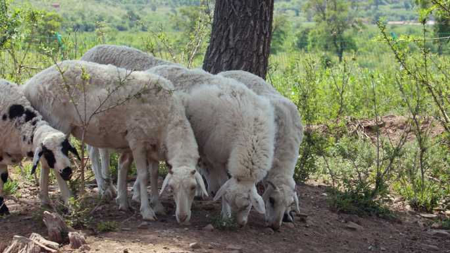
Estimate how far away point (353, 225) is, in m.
12.547
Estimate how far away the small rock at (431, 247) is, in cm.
1201.6
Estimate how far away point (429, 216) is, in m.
14.172
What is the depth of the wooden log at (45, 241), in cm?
883.6
